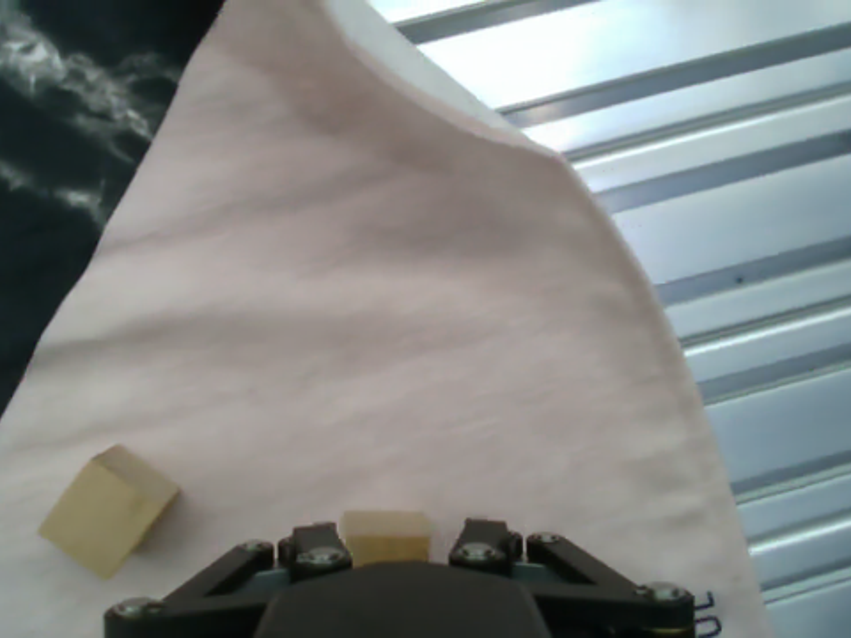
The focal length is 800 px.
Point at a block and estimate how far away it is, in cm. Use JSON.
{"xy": [116, 498], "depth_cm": 26.5}
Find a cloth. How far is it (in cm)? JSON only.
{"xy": [360, 334], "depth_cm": 29.7}
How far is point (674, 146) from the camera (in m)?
0.306
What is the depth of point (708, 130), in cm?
30.7
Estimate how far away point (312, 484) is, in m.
0.296
